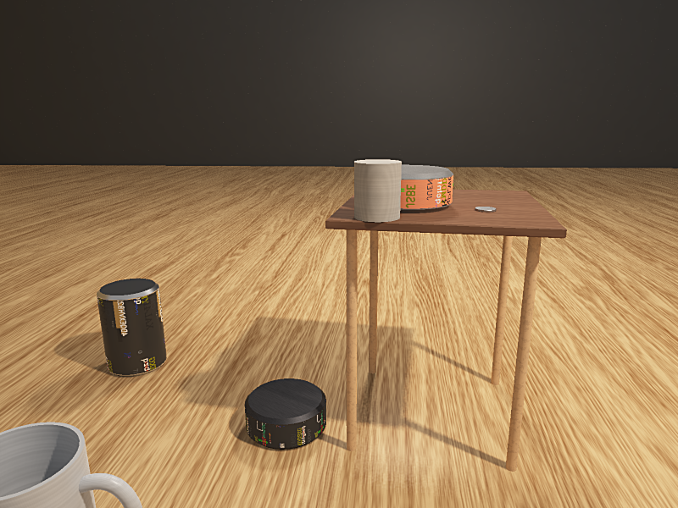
Q: Along the viewing direction, how far away is the can at (286,413)?
A: 49.7 centimetres
Q: Can you tell how far the cylinder at (377,190) is from the camera?
A: 40.4 centimetres
Q: Need depth of pixel (16,380) from the camera.
A: 63.0 centimetres
Q: Could you tell me how far apart the cylinder at (377,190) and pixel (606,346) really are?
A: 49.9 centimetres
Q: Is pixel (606,346) out past 100 centimetres from the camera? Yes or no?
A: No
Q: Estimate depth: pixel (419,273).
A: 103.6 centimetres
